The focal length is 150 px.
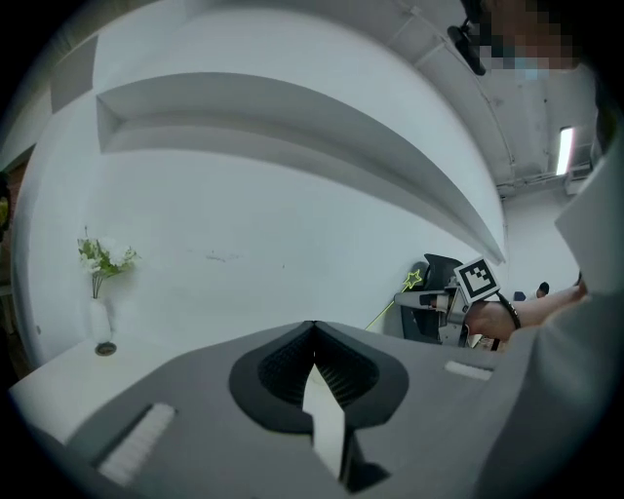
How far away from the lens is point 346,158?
46.9 cm

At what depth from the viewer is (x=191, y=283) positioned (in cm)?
30.2

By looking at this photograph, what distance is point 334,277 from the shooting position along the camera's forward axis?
432 mm

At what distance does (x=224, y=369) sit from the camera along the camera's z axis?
4.5cm

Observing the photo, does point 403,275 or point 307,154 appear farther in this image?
point 403,275

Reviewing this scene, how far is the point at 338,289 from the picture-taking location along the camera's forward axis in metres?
0.435

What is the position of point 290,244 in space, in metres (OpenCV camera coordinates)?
(-0.060, -0.012, 0.392)

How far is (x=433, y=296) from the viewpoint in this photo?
0.691 ft

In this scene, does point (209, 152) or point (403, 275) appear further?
point (403, 275)

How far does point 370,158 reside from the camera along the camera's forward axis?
0.494 metres

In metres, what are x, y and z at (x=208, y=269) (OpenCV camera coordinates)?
(-0.258, 0.052, 0.319)

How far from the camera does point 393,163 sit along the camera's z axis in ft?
1.608

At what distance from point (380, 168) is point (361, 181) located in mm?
142

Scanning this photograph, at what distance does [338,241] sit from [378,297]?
10.23 inches

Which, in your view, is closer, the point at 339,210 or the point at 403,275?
the point at 339,210

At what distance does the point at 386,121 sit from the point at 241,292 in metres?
0.633

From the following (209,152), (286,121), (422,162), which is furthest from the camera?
(422,162)

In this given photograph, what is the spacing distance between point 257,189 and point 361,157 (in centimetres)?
39.9

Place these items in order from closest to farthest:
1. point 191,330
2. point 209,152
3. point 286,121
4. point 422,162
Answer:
1. point 191,330
2. point 209,152
3. point 286,121
4. point 422,162

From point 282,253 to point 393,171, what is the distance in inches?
22.30

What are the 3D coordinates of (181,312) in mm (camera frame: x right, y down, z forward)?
(-335, 164, 287)

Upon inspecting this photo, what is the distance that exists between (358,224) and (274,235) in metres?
0.271

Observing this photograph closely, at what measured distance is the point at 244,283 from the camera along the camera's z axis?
0.348 meters
